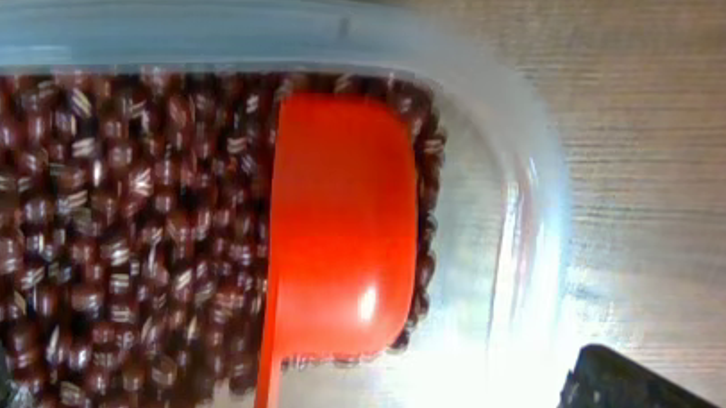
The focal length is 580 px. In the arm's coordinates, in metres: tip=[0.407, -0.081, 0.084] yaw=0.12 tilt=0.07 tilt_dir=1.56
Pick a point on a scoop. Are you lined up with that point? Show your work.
Scoop: pixel (342, 212)
Where the gripper would land: (294, 307)
Error right in the image ~ 0.008 m
Error up in the image ~ 0.018 m
Image right, in the arm's axes = (cos(yaw), sin(yaw)) = (cos(0.12), sin(0.12)) = (0.993, 0.120)
Image up, in the arm's axes = (-sin(yaw), cos(yaw)) = (-0.120, 0.993)
Move = error right * image right + error up * image up = 0.008 * (0.993, 0.120) + 0.018 * (-0.120, 0.993) = (0.006, 0.019) m
Goal = tip + move = (0.407, -0.081) + (0.006, 0.019) = (0.413, -0.062) m
Distance to move = sqrt(0.006**2 + 0.019**2) = 0.01992 m
Lined up (within 0.02 m)? 0.01992 < 0.02, so yes
